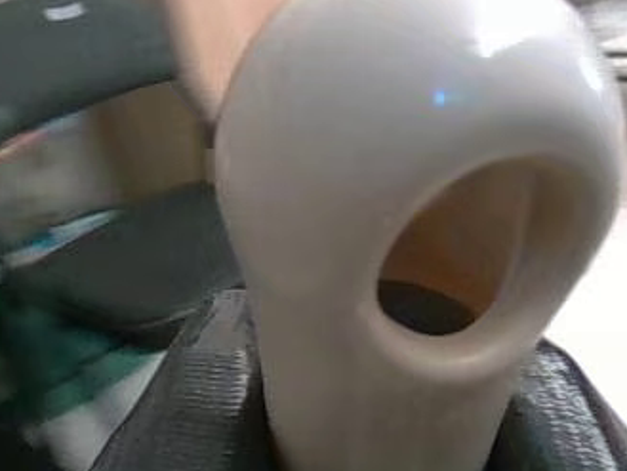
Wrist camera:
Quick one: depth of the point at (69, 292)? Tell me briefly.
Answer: About 36.2 in from the camera.
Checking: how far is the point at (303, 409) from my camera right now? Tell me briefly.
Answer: The camera is 2.5 in from the point at (303, 409).
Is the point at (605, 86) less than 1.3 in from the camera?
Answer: No
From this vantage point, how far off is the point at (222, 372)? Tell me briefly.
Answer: Roughly 2.8 in.
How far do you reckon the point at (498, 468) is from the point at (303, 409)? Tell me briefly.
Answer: Roughly 0.9 in in a straight line.
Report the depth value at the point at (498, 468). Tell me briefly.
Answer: That's 2.8 in.
